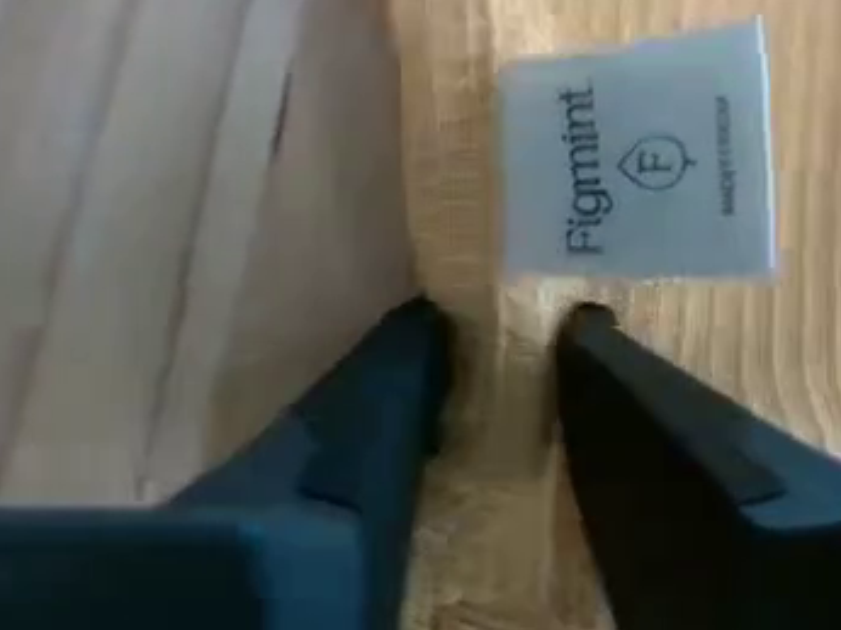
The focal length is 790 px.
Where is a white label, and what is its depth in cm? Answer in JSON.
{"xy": [630, 122], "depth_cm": 10.1}
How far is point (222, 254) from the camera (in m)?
0.098
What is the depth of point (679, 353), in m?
0.110
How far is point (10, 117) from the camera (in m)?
0.089
